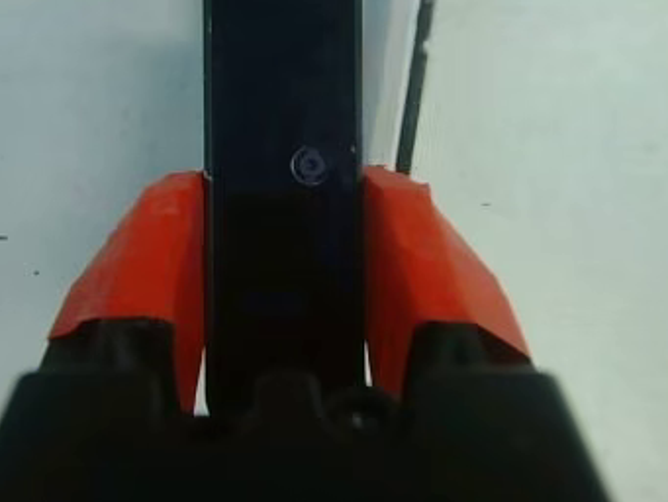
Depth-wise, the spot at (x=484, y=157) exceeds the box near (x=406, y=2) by 2.8 centimetres.
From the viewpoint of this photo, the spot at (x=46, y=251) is 16.6 centimetres away.
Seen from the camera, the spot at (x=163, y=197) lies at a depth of 10.4 centimetres.
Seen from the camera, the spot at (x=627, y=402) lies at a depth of 18.0 centimetres.
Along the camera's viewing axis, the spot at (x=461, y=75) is 16.3 centimetres out.
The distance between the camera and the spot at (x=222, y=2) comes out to 10.6 centimetres.
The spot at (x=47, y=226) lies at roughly 16.4 centimetres from the camera.
